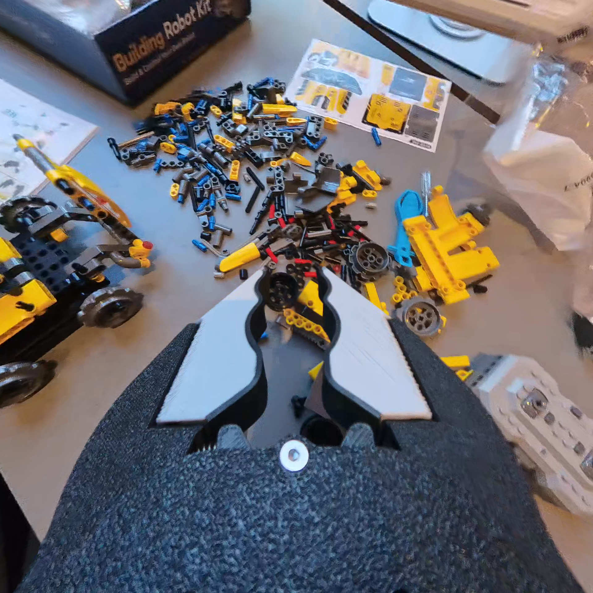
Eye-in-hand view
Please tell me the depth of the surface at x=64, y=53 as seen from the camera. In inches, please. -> 10.3 in
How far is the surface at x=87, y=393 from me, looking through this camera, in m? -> 0.194 m
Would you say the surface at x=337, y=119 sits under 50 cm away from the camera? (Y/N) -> Y
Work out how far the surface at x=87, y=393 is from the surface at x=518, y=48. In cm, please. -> 65.5 cm
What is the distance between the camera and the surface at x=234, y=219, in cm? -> 24.8 cm
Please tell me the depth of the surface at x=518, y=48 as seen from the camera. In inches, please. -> 13.8 in
